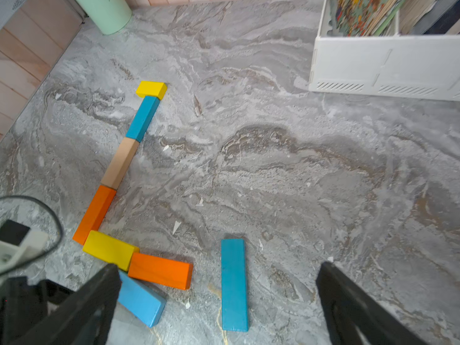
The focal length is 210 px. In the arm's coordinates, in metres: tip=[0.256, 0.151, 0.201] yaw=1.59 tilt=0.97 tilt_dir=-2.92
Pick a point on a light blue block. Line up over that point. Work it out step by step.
Light blue block: at (235, 316)
Going straight down, the gripper lands at: (264, 274)
Gap right in the picture: about -0.035 m
Gap up in the picture: about -0.040 m
Picture right, in the arm's axes = (cos(yaw), sin(yaw)) = (cos(1.59), sin(1.59)) = (-0.019, 1.000)
Picture up, in the arm's axes = (-sin(yaw), cos(yaw)) = (-1.000, -0.019)
Move = gap right * picture right + gap up * picture up = -0.035 * (-0.019, 1.000) + (-0.040) * (-1.000, -0.019) = (0.041, -0.034) m
Goal = tip + move = (0.256, 0.151) + (0.041, -0.034) = (0.297, 0.117) m
Length of the move = sqrt(0.041^2 + (-0.034)^2) = 0.053 m
Lined up before moving (within 0.02 m)? 0.053 >= 0.02, so no
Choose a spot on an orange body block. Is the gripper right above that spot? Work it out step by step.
Orange body block: at (167, 272)
Going straight down, the gripper lands at: (264, 274)
Gap right in the picture: about -0.126 m
Gap up in the picture: about 0.000 m
Picture right, in the arm's axes = (cos(yaw), sin(yaw)) = (cos(1.59), sin(1.59)) = (-0.019, 1.000)
Picture up, in the arm's axes = (-sin(yaw), cos(yaw)) = (-1.000, -0.019)
Move = gap right * picture right + gap up * picture up = -0.126 * (-0.019, 1.000) + 0.000 * (-1.000, -0.019) = (0.002, -0.126) m
Goal = tip + move = (0.256, 0.151) + (0.002, -0.126) = (0.258, 0.025) m
Length of the move = sqrt(0.002^2 + (-0.126)^2) = 0.126 m
Lined up (within 0.02 m)? 0.126 >= 0.02, so no
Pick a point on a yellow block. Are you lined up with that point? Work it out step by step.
Yellow block: at (106, 248)
Going straight down, the gripper lands at: (264, 274)
Gap right in the picture: about -0.232 m
Gap up in the picture: about 0.030 m
Picture right, in the arm's axes = (cos(yaw), sin(yaw)) = (cos(1.59), sin(1.59)) = (-0.019, 1.000)
Picture up, in the arm's axes = (-sin(yaw), cos(yaw)) = (-1.000, -0.019)
Move = gap right * picture right + gap up * picture up = -0.232 * (-0.019, 1.000) + 0.030 * (-1.000, -0.019) = (-0.026, -0.233) m
Goal = tip + move = (0.256, 0.151) + (-0.026, -0.233) = (0.230, -0.082) m
Length of the move = sqrt((-0.026)^2 + (-0.233)^2) = 0.234 m
Lined up (within 0.02 m)? 0.234 >= 0.02, so no
